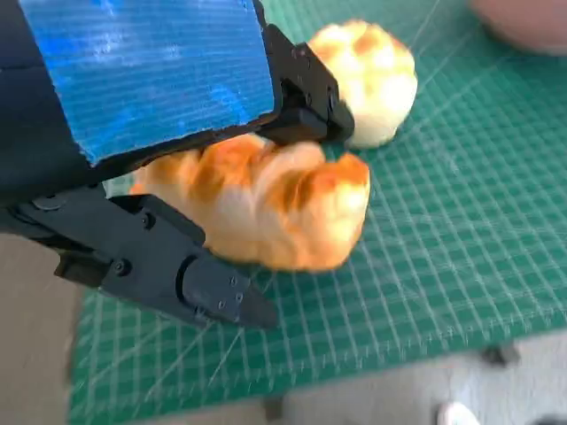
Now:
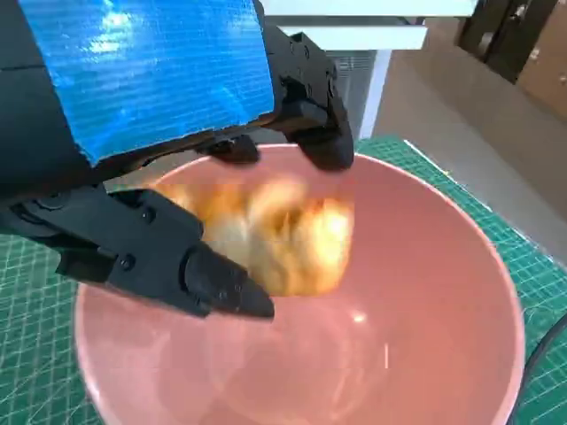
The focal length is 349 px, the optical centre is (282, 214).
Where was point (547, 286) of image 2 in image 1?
out of view
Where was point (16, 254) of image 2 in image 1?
out of view
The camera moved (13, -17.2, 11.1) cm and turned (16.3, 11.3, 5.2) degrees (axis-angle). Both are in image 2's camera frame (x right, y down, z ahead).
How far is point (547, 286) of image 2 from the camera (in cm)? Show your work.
Match in image 1: out of view, so can't triangulate
Depth by eye ~ 27.7 cm
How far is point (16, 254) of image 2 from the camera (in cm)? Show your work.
Match in image 1: out of view, so can't triangulate
Depth by eye ~ 27.9 cm
